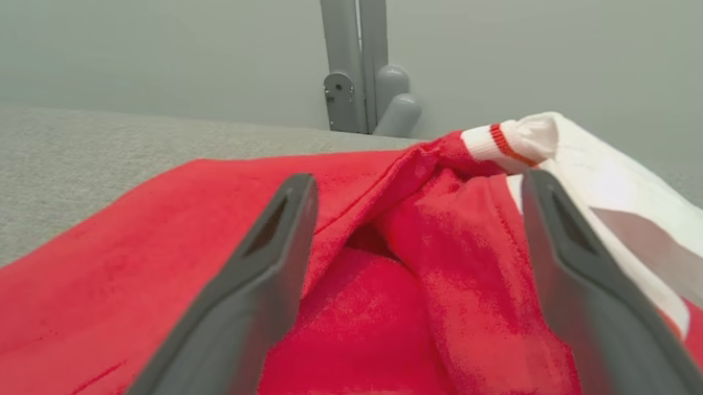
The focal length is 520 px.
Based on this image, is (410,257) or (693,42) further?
(693,42)

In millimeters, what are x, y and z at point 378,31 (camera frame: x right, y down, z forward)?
(31, -189, 577)

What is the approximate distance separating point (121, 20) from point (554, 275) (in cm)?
67.8

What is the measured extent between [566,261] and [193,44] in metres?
0.63

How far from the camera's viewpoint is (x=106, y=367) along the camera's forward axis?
0.16 m

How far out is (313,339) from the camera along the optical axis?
0.17 meters

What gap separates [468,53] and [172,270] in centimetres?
46.5

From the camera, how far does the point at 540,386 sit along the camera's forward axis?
11.9 centimetres

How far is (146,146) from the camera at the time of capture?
1.064 ft

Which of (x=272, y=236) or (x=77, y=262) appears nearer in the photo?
(x=272, y=236)

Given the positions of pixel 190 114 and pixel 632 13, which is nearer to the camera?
pixel 632 13

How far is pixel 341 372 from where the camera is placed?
0.537ft

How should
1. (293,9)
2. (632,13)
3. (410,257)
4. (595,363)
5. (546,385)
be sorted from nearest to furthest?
(595,363)
(546,385)
(410,257)
(632,13)
(293,9)

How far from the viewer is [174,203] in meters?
0.21

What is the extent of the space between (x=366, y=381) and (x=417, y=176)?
0.07m

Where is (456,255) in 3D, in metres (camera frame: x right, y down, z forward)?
(0.032, 0.017, 0.156)

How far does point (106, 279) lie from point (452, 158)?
128mm

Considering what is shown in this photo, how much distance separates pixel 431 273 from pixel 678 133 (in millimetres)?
549

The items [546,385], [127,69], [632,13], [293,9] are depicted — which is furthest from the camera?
[127,69]

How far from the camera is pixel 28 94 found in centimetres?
75.2

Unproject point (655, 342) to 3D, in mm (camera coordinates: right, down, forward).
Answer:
(41, 20, 68)

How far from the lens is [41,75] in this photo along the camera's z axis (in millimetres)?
727

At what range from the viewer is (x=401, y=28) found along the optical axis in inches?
22.46
